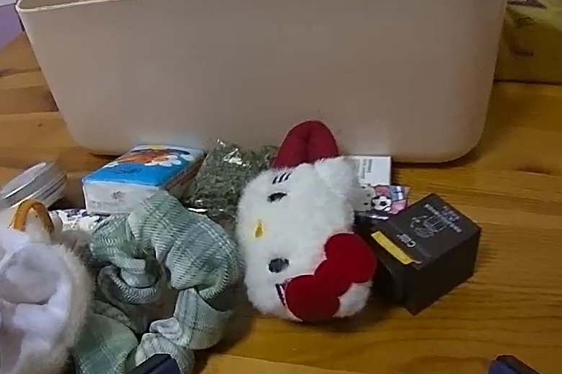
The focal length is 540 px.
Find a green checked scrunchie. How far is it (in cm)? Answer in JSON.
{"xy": [151, 246], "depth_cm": 20.7}
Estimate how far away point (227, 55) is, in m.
0.253
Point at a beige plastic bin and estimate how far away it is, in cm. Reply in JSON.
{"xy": [239, 29], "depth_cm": 24.1}
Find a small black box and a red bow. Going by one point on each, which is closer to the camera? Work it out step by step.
Small black box: pixel (427, 246), depth ≈ 22.5 cm
Red bow: pixel (311, 298), depth ≈ 20.1 cm
Comparison: 20.1 < 22.5
Closer: red bow
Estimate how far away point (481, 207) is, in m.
0.287
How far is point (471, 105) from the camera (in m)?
0.275
